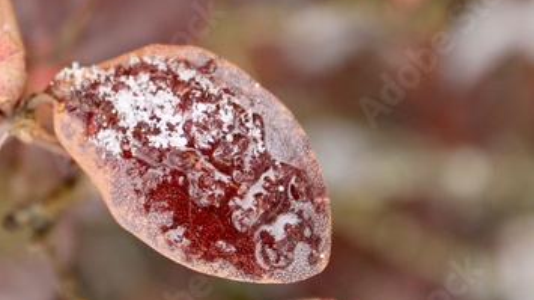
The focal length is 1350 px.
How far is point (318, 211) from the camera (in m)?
0.126
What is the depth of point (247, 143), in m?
0.127
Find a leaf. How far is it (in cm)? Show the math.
Pixel: (199, 163)
Edges: (66, 70), (325, 257)
Apparent size = sqrt((325 - 66)^2 + (257 - 70)^2) = 319 px
Physical size: about 3.0 cm
Depth = focal length * physical size / apparent size = 1350 * 3.0 / 319 = 12.7 cm
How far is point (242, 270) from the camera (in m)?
0.124
